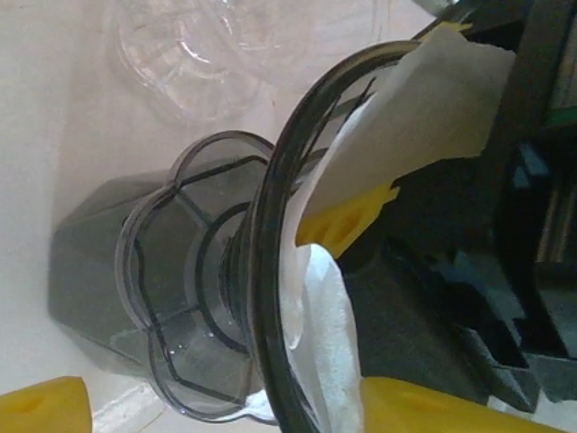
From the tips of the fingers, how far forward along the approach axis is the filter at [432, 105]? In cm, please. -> About 3.3 cm along the axis.
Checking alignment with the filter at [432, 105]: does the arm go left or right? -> Right, no doubt.
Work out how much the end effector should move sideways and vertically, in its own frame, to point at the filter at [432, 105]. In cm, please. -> It's 4.1 cm to the right and 4.5 cm up in the gripper's frame.
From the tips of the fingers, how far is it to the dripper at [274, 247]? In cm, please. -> Around 3.0 cm to the dripper at [274, 247].
